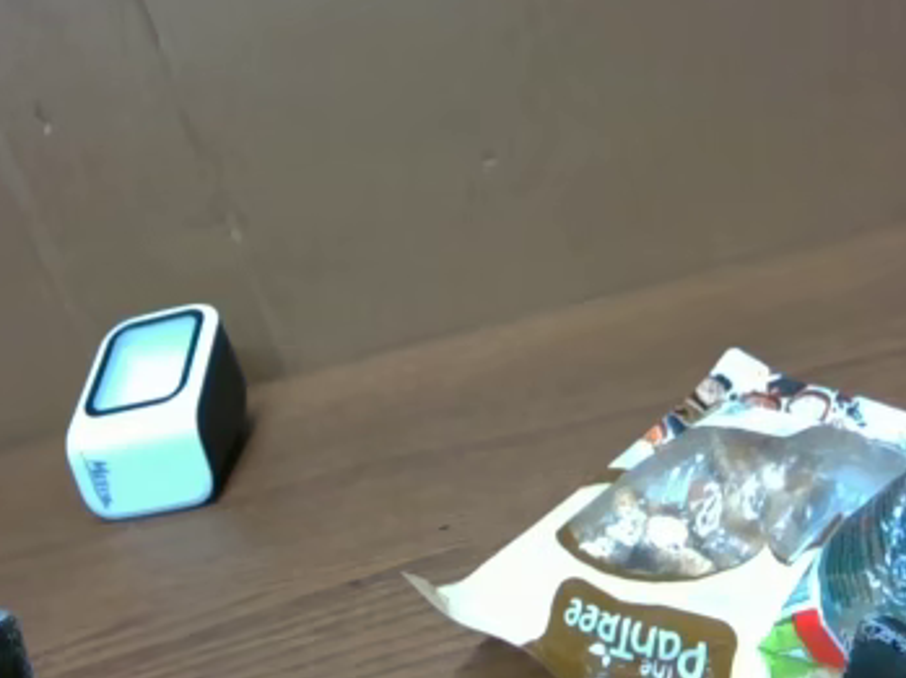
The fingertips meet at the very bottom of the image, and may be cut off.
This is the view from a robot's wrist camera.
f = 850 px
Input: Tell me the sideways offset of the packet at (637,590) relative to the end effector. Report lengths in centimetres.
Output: 7.4 to the right
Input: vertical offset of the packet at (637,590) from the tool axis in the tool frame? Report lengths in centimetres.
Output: 13.4 down
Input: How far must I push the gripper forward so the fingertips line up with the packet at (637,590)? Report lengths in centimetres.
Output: 17.0
